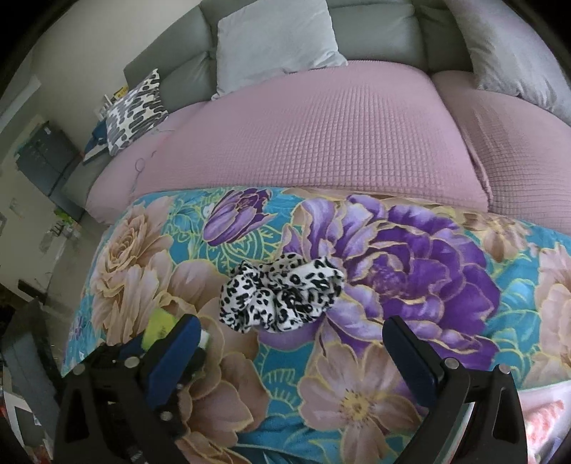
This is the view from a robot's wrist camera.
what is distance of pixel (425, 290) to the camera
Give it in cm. 13.1
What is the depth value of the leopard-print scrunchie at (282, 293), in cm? 13.7
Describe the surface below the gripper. It is a colourful floral fabric with large purple and beige flowers on a blue background.
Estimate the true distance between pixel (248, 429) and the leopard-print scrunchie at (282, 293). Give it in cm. 10.9
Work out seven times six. Forty-two
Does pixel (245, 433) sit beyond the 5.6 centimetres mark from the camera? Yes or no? yes
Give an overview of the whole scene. A spotted scrunchie lies on a flowery fabric in front of a sofa with pink-covered seats and a grey-green back. Cushions rest on the sofa, and the black fingers of a gripper reach in from the bottom of the view. Something pink sits in the bottom right corner.
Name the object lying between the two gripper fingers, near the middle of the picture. It is a bunched-up scrunchie with a black-and-white spotted pattern.
